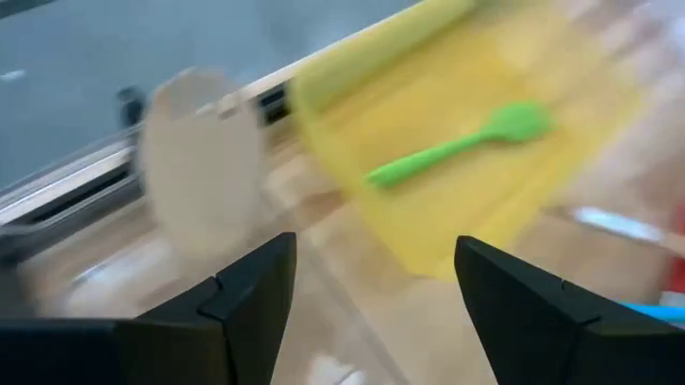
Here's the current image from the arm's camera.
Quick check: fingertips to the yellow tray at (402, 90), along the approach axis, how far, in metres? 0.263m.
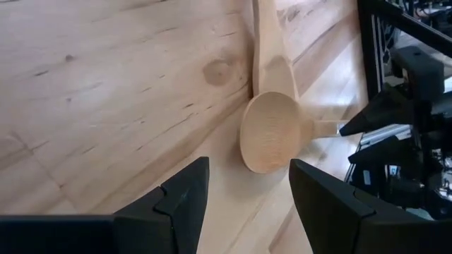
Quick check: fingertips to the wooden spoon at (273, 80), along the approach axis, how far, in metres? 0.088m.
